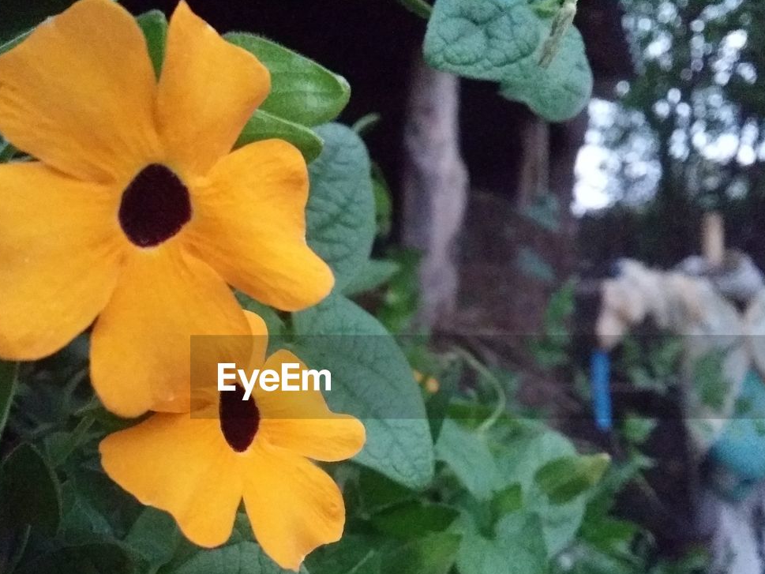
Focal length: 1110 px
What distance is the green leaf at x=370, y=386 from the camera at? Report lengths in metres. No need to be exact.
0.19 m or so.
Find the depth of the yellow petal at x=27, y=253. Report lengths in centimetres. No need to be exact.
12 cm or so.
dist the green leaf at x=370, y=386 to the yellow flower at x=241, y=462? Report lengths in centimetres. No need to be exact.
Close to 5 cm.
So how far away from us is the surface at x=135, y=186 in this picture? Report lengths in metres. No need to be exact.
Depth: 0.13 m.
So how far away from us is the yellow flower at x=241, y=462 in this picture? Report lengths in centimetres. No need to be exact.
Close to 14 cm.
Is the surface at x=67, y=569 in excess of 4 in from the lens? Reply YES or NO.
YES
